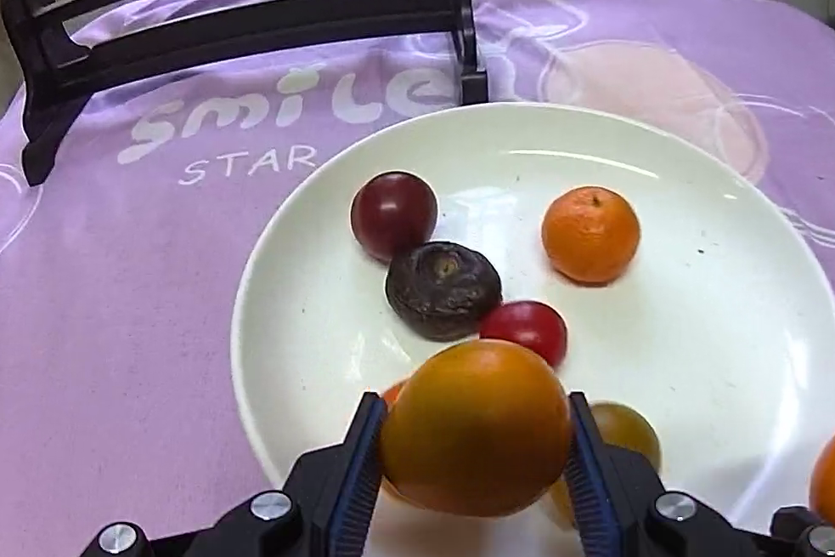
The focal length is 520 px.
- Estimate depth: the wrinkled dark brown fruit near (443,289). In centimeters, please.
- 20.2 centimeters
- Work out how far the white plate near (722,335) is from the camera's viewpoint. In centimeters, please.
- 21.8 centimeters
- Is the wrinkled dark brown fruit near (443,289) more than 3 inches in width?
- Nope
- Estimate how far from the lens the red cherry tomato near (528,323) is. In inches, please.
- 7.4 inches
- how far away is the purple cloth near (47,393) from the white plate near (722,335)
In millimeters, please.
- 324 millimeters
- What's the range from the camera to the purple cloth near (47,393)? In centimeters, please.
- 18.8 centimeters
